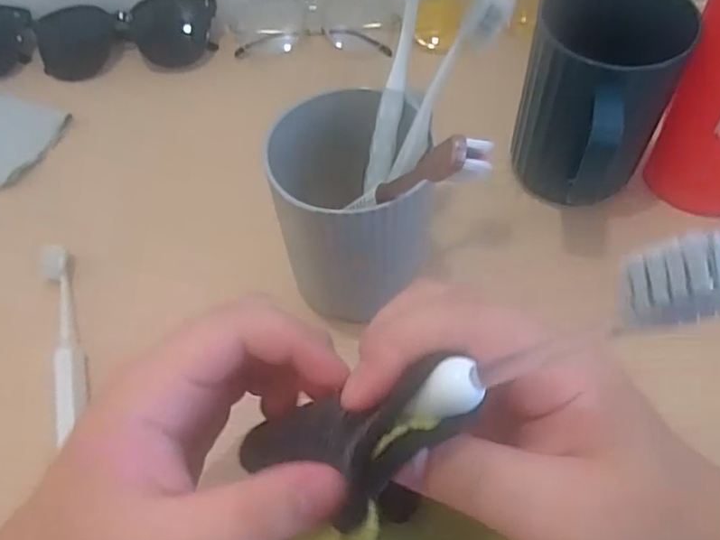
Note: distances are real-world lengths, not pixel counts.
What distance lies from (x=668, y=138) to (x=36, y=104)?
1.413ft

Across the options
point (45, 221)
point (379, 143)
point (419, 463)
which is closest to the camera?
point (419, 463)

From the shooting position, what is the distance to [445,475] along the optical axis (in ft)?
0.58

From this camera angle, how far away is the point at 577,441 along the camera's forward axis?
0.18 metres

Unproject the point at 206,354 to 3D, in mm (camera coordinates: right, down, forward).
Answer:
(-48, 27, 190)

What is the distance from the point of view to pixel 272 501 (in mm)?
179

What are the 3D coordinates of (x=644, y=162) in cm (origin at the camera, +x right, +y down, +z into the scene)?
(17.5, -6.6, 37.7)

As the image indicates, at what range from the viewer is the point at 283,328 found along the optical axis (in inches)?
7.88

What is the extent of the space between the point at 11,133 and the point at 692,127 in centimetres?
44.5

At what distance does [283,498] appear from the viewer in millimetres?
179

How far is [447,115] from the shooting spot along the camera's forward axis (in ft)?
1.38

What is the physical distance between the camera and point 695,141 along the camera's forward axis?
0.36m

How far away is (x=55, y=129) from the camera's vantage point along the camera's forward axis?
17.10 inches

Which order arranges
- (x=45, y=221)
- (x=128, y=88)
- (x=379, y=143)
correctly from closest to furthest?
(x=379, y=143) → (x=45, y=221) → (x=128, y=88)

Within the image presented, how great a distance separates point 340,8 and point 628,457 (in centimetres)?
40.4

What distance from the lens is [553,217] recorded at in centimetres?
38.3

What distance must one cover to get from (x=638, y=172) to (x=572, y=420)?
25.2 cm

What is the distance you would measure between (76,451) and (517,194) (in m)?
0.30

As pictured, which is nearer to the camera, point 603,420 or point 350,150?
point 603,420

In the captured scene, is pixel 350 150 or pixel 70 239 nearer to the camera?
pixel 350 150

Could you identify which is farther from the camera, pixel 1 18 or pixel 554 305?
pixel 1 18

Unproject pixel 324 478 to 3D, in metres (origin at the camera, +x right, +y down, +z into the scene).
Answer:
(-0.010, 0.062, 0.181)

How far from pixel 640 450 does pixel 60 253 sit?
0.33 m
